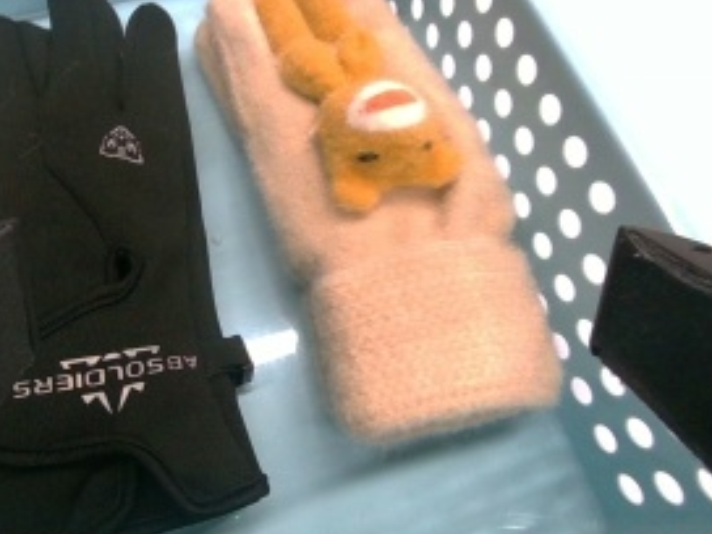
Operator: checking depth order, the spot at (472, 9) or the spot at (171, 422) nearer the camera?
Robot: Of the spot at (472, 9) and the spot at (171, 422), the one in front from the camera's view is the spot at (171, 422).
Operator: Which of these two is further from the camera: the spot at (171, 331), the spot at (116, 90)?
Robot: Of the spot at (171, 331) and the spot at (116, 90), the more remote from the camera is the spot at (116, 90).
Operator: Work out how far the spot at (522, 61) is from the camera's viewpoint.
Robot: Along the camera's viewing axis, the spot at (522, 61) is 17.8 cm out.
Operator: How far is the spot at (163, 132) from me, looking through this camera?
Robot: The camera sees the spot at (163, 132) at a depth of 19.2 cm.
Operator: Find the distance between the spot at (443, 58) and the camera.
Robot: The image puts the spot at (443, 58) at a depth of 21.5 cm.
